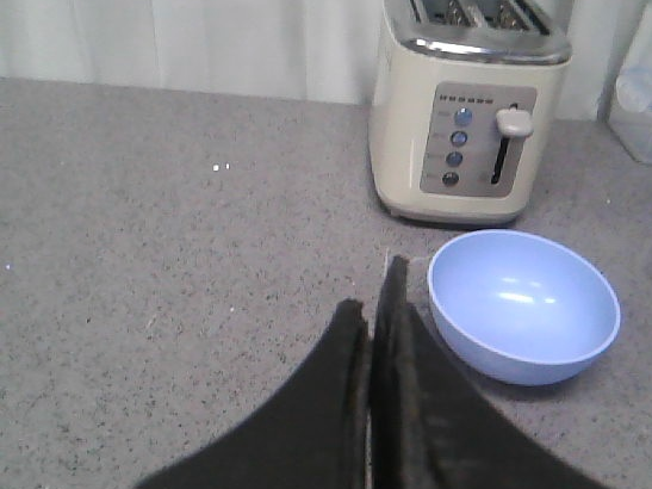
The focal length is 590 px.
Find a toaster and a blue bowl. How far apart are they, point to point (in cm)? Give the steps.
Toaster: pixel (474, 59), depth ~ 45.0 cm
Blue bowl: pixel (522, 308), depth ~ 46.1 cm
Offset in the image plane ~ 19.6 cm
Depth offset = 46.1 - 45.0 = 1.1 cm
Straight-line distance = sqrt(offset in the image plane**2 + depth offset**2) = sqrt(19.6**2 + 1.1**2) = 19.6 cm
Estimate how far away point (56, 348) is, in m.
0.404
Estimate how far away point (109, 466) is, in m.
0.341
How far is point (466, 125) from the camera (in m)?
0.482
